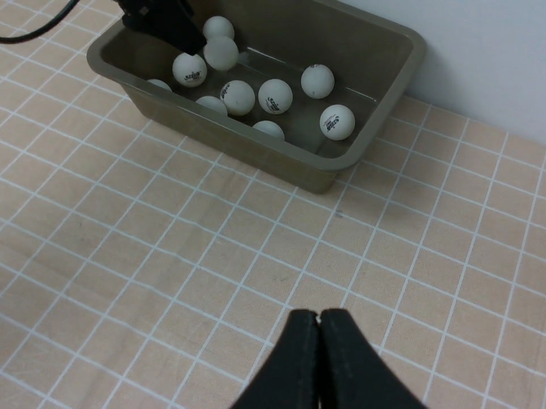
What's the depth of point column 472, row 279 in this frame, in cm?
Measured from the camera, point column 472, row 279 is 49.6 cm away.
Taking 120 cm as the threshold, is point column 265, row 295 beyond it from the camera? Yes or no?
no
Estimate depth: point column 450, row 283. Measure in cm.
The z-distance from the camera to point column 450, row 283 is 49.4 cm.
